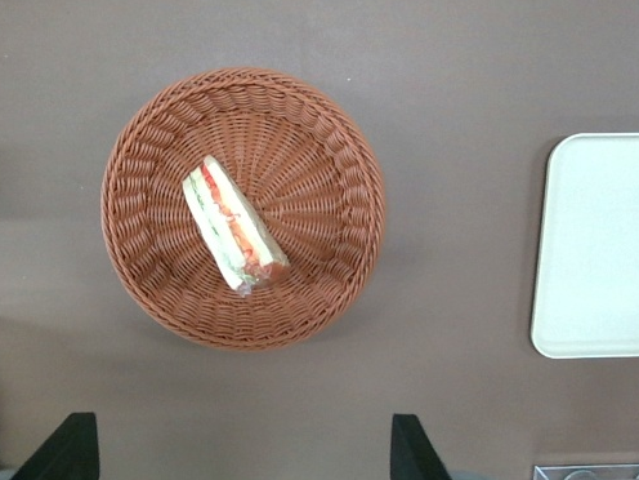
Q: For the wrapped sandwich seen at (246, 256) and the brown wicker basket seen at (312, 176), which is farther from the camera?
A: brown wicker basket
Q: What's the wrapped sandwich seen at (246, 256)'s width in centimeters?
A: 5.4
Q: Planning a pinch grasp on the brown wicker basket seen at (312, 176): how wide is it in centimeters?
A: 28.9
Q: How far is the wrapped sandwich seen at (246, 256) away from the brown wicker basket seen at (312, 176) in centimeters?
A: 14.4
